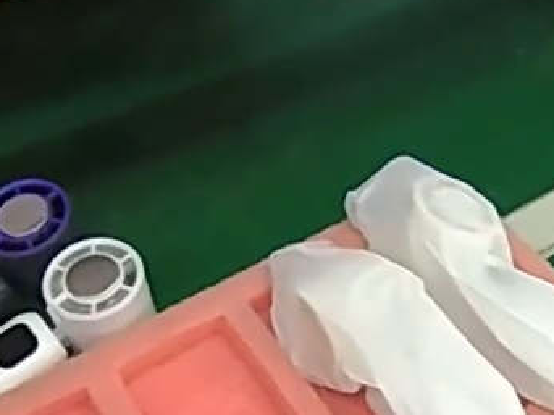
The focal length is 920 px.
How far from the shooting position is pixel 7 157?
0.658 m

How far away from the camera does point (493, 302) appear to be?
1.634 ft

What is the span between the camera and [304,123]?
0.726 m

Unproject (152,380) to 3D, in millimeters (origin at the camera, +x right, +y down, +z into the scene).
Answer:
(-67, 94, 521)

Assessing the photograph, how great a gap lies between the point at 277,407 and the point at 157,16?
1.618 ft

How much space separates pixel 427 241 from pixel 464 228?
2.4 cm

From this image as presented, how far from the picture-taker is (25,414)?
49.7 cm

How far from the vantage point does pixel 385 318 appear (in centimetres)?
47.7

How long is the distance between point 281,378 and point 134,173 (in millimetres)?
245

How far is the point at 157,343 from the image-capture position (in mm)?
521

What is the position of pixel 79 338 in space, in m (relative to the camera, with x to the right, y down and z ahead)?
(-0.112, 0.074, 0.549)

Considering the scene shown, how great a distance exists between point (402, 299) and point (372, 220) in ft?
0.274

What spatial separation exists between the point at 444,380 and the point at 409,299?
5.2cm

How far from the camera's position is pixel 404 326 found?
0.473 m

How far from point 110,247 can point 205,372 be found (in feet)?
0.295

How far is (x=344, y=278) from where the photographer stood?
0.499 meters

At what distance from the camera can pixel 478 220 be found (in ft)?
1.723

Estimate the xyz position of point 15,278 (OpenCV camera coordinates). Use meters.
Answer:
(-0.147, 0.040, 0.547)
